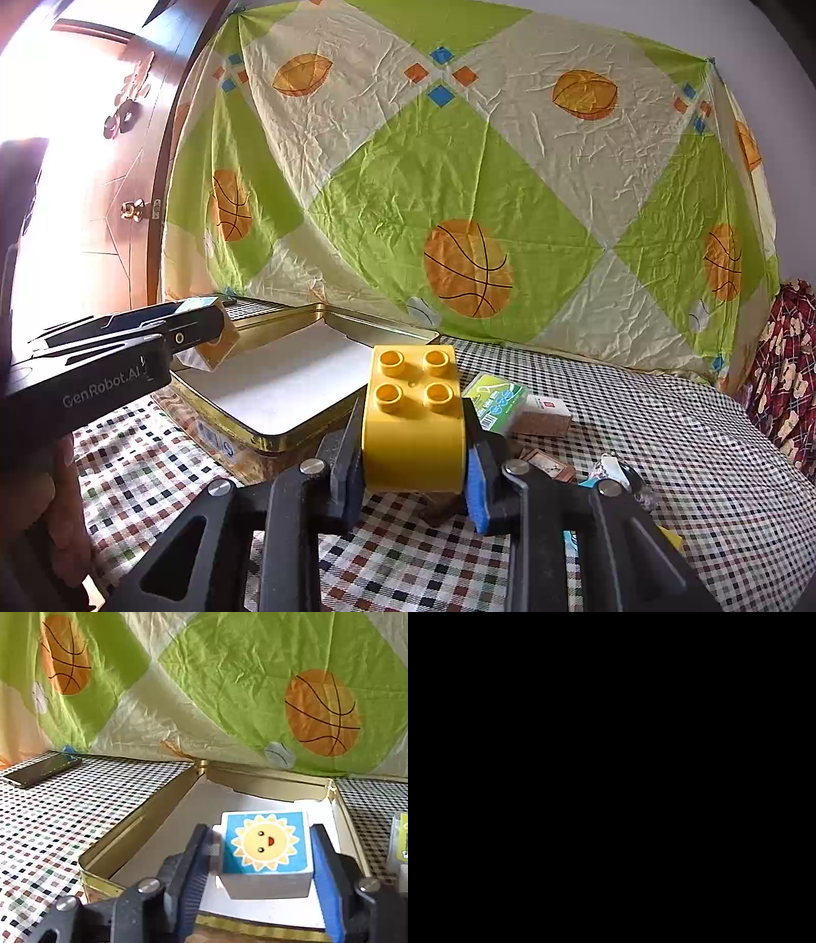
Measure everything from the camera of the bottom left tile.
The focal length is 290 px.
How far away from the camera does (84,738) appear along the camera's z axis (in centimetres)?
52.1

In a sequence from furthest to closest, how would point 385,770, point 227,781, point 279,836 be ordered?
point 385,770 > point 227,781 > point 279,836

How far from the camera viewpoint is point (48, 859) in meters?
0.239

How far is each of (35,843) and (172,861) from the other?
0.791 ft

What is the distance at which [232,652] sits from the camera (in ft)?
1.480

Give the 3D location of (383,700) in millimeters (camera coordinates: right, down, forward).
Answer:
(337, -147, 444)

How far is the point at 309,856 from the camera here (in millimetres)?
102

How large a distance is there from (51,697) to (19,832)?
33.4 centimetres

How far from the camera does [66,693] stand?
19.41 inches

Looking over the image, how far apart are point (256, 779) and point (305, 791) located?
7.2 centimetres

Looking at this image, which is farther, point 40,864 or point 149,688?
point 149,688

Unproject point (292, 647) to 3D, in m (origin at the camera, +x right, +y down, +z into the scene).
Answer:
(0.148, -0.225, 0.436)

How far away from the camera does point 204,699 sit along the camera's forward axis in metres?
0.496

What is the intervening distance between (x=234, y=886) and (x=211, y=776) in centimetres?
31.2

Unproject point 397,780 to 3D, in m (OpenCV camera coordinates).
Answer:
(0.407, 0.012, 0.502)

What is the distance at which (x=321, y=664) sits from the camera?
1.443 feet

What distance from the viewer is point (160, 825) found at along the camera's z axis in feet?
0.996

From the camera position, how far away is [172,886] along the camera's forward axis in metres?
0.083

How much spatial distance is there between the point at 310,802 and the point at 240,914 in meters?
0.236

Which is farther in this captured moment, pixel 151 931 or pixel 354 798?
pixel 354 798

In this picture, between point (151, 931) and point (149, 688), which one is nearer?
point (151, 931)

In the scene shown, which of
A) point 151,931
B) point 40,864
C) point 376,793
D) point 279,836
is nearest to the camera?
point 151,931

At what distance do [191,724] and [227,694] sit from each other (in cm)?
8.9
